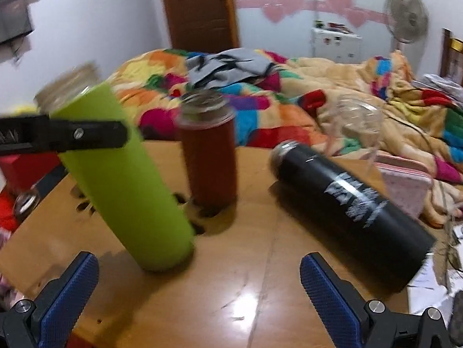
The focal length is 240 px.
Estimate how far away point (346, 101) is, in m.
0.233
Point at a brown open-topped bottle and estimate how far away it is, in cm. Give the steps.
Pixel: (209, 151)
Edges: (183, 155), (235, 152)
Span in pixels = sqrt((235 - 183)^2 + (155 - 152)^2) = 52 px
True span: about 5.4 cm
Distance = focal length * true span / span in pixels = 240 * 5.4 / 52 = 24.9 cm
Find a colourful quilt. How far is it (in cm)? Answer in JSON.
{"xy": [242, 85], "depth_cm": 69.9}
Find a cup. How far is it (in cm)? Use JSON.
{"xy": [129, 182], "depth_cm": 17.0}
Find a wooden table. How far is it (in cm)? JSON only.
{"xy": [242, 303], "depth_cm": 19.3}
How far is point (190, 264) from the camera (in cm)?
23.3
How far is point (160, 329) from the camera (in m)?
0.182
